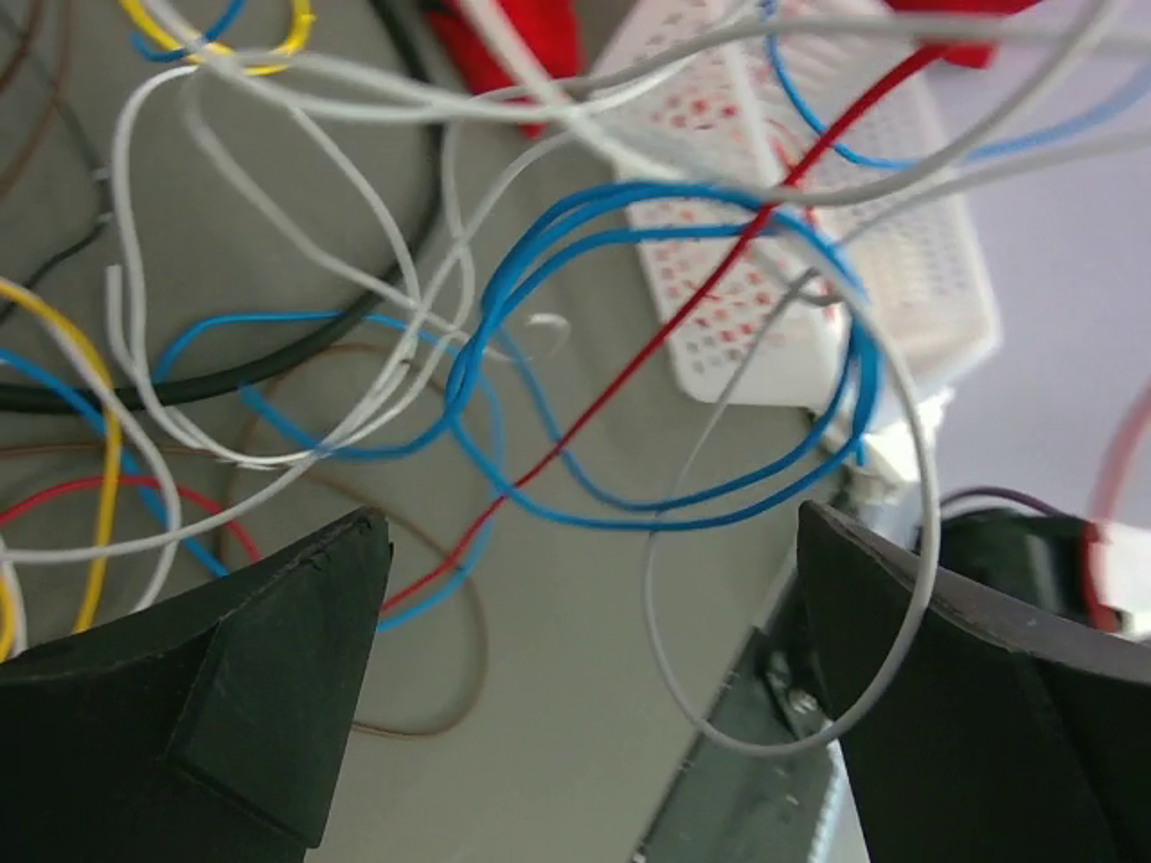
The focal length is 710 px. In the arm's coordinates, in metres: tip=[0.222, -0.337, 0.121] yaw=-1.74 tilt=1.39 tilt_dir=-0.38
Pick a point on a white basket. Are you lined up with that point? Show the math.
White basket: pixel (725, 112)
Where the gripper would land if lowered straight down: (333, 589)
Error right in the picture ≈ 0.097 m
Error up in the picture ≈ 0.208 m
Picture right, in the arm's axes = (cos(yaw), sin(yaw)) = (cos(-1.74), sin(-1.74)) = (-0.168, -0.986)
Picture up, in the arm's axes = (-sin(yaw), cos(yaw)) = (0.986, -0.168)
Move = error right × picture right + error up × picture up = 0.097 × (-0.168, -0.986) + 0.208 × (0.986, -0.168) = (0.189, -0.131) m
Goal = tip + move = (0.222, -0.337) + (0.189, -0.131) = (0.411, -0.468) m
Distance to move = √(0.189² + (-0.131)²) = 0.230 m
Lined up (within 0.02 m)? 0.230 ≥ 0.02, so no
